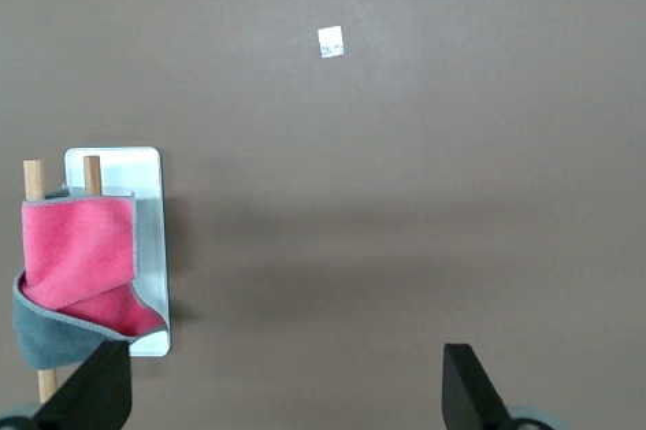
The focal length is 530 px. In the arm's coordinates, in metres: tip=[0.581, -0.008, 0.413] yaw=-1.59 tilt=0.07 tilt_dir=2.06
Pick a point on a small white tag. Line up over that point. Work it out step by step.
Small white tag: pixel (329, 36)
Going straight down, the gripper lands at: (337, 162)
Offset right in the image ≈ -0.006 m
Offset up in the image ≈ 0.136 m
Image right, in the arm's axes = (cos(yaw), sin(yaw)) = (cos(-1.59), sin(-1.59)) = (-0.019, -1.000)
Image up, in the arm's axes = (-sin(yaw), cos(yaw)) = (1.000, -0.019)
Move = offset right * image right + offset up * image up = -0.006 * (-0.019, -1.000) + 0.136 * (1.000, -0.019) = (0.136, 0.003) m
Goal = tip + move = (0.581, -0.008) + (0.136, 0.003) = (0.717, -0.005) m
Distance to move = sqrt(0.136^2 + 0.003^2) = 0.136 m
Lined up already (within 0.02 m)? 0.136 >= 0.02, so no
